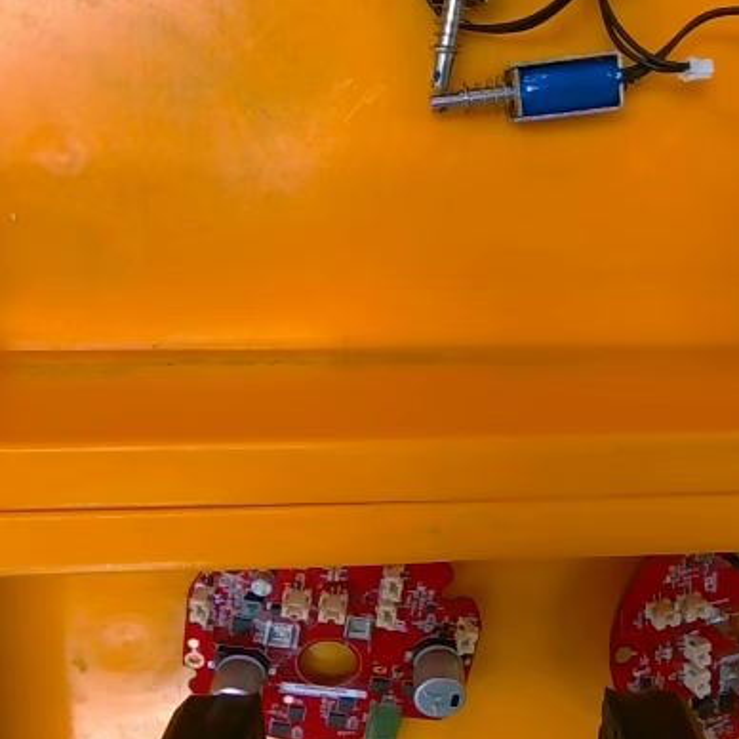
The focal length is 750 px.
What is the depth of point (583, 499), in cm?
17.0
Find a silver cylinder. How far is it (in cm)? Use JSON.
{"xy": [439, 679], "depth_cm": 22.5}
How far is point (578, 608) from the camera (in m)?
0.249
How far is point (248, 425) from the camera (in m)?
0.169
